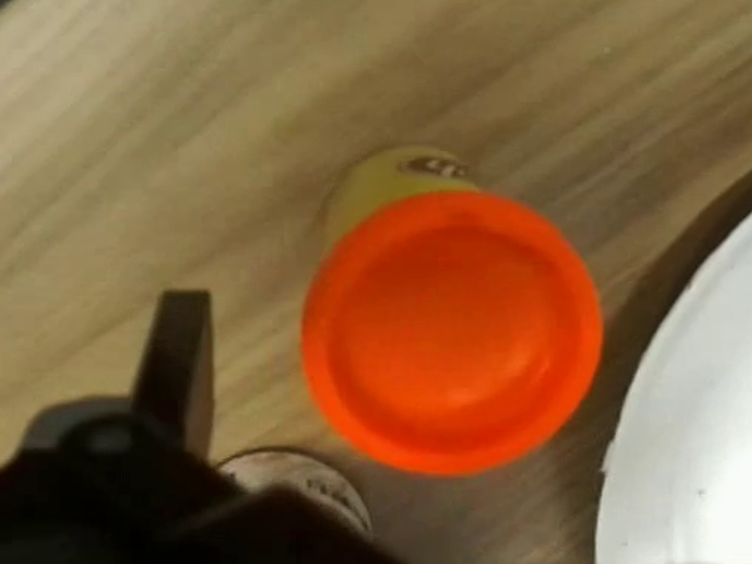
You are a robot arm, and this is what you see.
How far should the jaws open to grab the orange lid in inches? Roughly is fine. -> 2 inches.
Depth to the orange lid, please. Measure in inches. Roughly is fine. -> 7 inches.
